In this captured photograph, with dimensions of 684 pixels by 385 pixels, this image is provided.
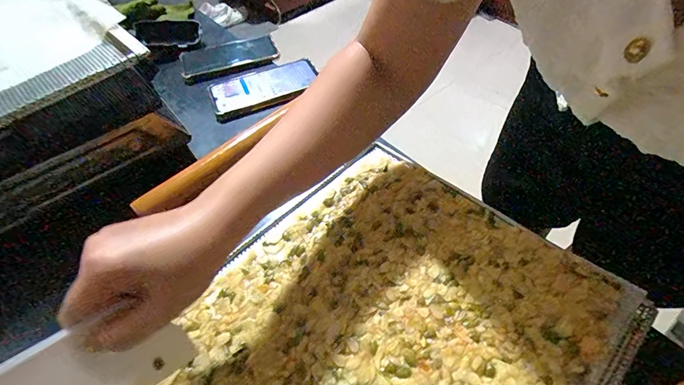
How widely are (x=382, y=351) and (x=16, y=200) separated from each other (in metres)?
0.40

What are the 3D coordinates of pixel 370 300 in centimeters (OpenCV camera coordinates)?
(2.7, 10.0, 33.8)

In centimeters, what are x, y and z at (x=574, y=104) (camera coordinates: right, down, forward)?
(18.5, -7.0, 29.2)

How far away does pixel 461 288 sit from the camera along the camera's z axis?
1.116 feet

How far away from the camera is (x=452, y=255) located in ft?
1.19

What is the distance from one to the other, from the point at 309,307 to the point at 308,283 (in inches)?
0.92

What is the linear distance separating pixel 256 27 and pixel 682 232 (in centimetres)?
250.1

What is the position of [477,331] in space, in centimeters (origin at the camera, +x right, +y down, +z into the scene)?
(11.7, 12.0, 31.6)

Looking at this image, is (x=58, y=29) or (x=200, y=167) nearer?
(x=200, y=167)

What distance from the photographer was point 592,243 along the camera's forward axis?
0.61 metres

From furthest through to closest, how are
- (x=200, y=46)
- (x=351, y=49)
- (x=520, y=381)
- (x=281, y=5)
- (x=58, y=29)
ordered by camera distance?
(x=281, y=5)
(x=200, y=46)
(x=58, y=29)
(x=351, y=49)
(x=520, y=381)

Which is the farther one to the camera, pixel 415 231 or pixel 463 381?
pixel 415 231

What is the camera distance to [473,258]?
0.36m

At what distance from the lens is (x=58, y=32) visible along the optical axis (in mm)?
520

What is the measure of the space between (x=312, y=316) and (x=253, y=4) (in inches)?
103.73

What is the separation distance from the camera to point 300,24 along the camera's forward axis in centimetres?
226.5

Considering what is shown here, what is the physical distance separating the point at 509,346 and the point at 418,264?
3.99 inches

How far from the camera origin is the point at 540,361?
0.30m

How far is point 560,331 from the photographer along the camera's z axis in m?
0.31

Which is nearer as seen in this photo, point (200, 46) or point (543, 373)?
point (543, 373)

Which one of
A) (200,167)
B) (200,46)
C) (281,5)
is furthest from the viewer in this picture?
(281,5)

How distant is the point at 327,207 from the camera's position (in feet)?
1.35

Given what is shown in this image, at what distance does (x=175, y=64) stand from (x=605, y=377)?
680 millimetres
